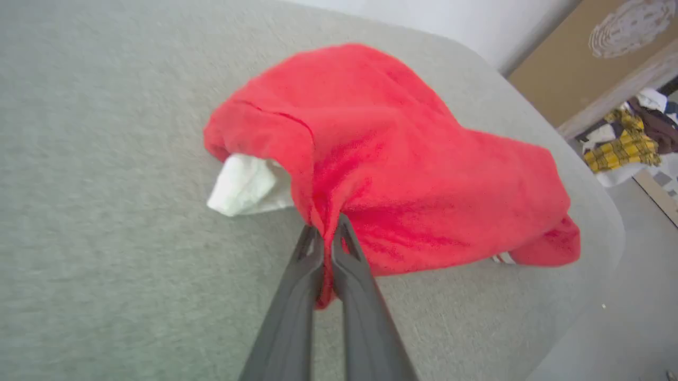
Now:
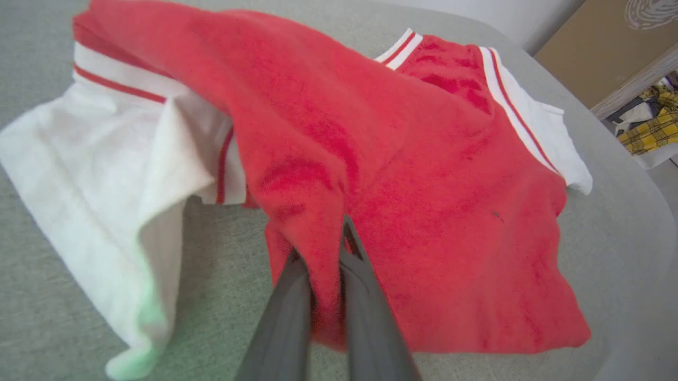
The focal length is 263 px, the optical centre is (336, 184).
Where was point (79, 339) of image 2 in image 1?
[103, 273]
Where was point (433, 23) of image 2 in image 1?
[413, 40]
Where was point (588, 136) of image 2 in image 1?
[547, 147]
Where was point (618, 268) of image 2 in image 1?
hidden
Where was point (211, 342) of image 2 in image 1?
[214, 282]
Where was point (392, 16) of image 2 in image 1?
[378, 32]
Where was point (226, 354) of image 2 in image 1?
[226, 293]
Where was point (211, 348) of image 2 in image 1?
[214, 287]
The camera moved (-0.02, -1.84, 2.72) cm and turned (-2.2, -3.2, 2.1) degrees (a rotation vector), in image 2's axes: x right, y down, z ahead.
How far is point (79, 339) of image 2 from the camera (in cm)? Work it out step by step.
In image 1: (103, 273)
Lens distortion: too large to triangulate
Depth ~ 8.8 cm
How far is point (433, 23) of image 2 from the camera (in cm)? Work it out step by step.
In image 1: (413, 40)
Lens distortion: small
Corrected for the turn = (413, 40) rotated by (2.2, 3.2, -2.1) degrees = (425, 21)
Parallax in x = 425 - 433 = -8 px, too small to triangulate
Depth ~ 36.3 cm
